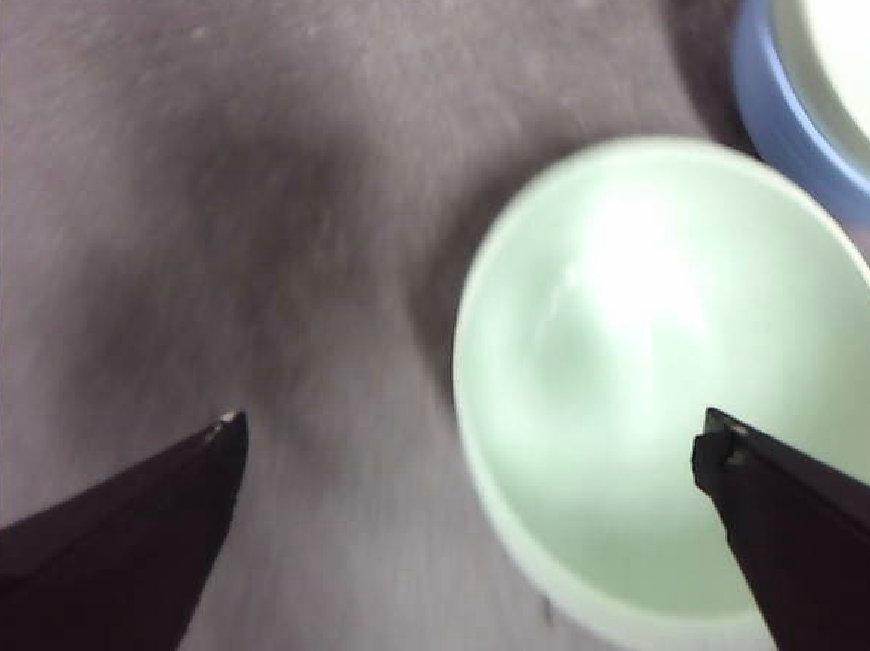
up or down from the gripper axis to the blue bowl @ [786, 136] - Up.
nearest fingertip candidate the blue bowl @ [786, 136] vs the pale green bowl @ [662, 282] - The pale green bowl.
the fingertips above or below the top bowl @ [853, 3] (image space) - Below.
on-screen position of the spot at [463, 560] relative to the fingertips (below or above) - Below.
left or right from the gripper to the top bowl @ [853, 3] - Right.
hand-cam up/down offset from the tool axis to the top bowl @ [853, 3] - Up by 9.0 centimeters.
